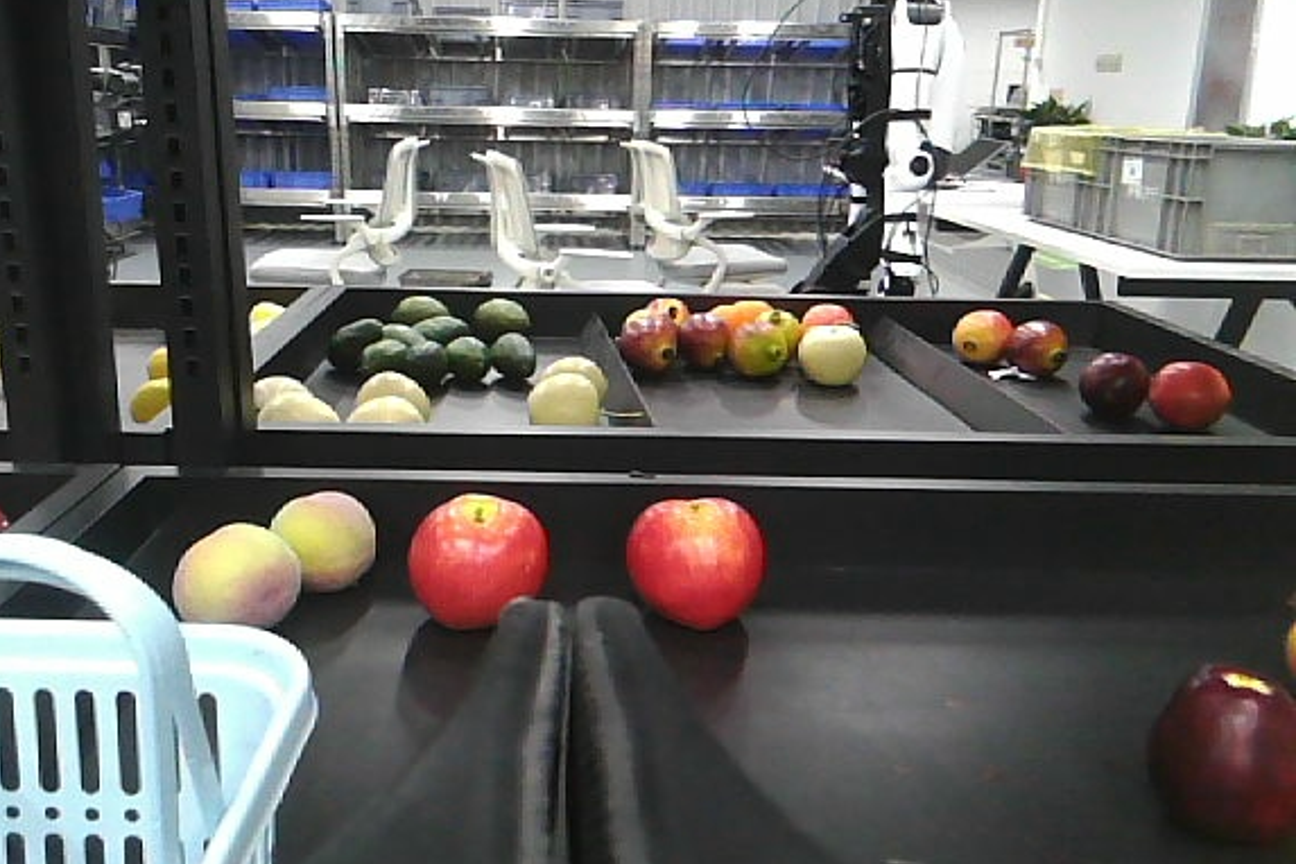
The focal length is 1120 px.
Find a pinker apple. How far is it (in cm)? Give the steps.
Pixel: (695, 550)
Edge pixels: (627, 564), (765, 564)
Apparent size = 765 - 627 = 138 px
Real size ≈ 9.6 cm
Depth = focal length * real size / apparent size = 1120 * 9.6 / 138 = 77.9 cm
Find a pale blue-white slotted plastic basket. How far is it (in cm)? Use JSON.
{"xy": [66, 783], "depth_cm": 45.6}
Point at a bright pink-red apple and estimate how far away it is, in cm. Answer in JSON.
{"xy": [1188, 392], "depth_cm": 122.9}
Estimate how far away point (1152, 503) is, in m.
0.875
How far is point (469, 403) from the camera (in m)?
1.312
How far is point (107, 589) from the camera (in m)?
0.288
